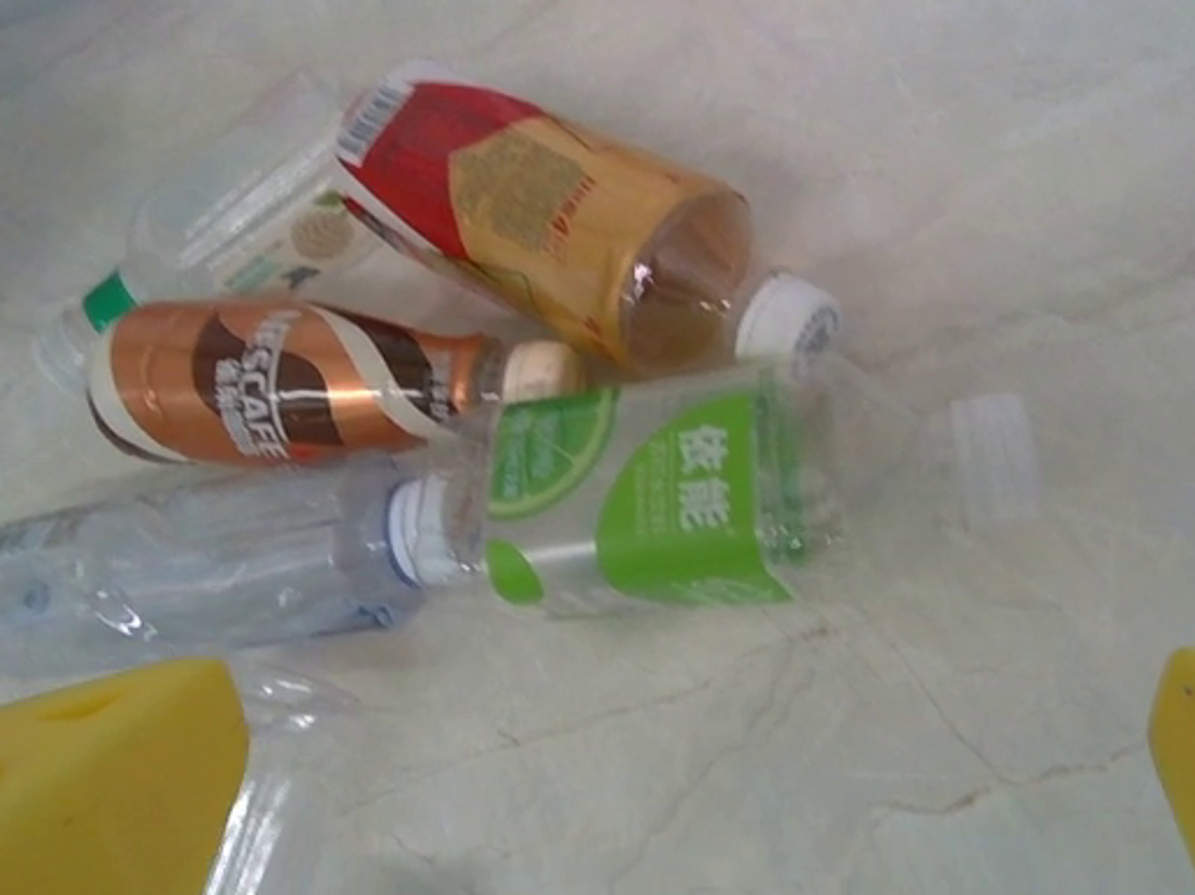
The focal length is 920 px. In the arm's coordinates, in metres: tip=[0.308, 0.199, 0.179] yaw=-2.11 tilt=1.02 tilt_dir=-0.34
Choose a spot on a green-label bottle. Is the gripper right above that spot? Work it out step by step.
Green-label bottle: at (666, 491)
Spot straight below the gripper: (898, 812)
Offset right in the picture ~ -0.040 m
Offset up in the picture ~ 0.068 m
Picture right, in the arm's axes = (cos(yaw), sin(yaw)) = (cos(-2.11), sin(-2.11)) = (-0.513, -0.858)
Picture up, in the arm's axes = (-sin(yaw), cos(yaw)) = (0.858, -0.513)
Move = offset right * picture right + offset up * picture up = -0.040 * (-0.513, -0.858) + 0.068 * (0.858, -0.513) = (0.079, -0.001) m
Target = tip + move = (0.308, 0.199) + (0.079, -0.001) = (0.387, 0.198) m
Distance to move = sqrt(0.079**2 + (-0.001)**2) = 0.079 m
Lined up (within 0.02 m)? 0.079 >= 0.02, so no
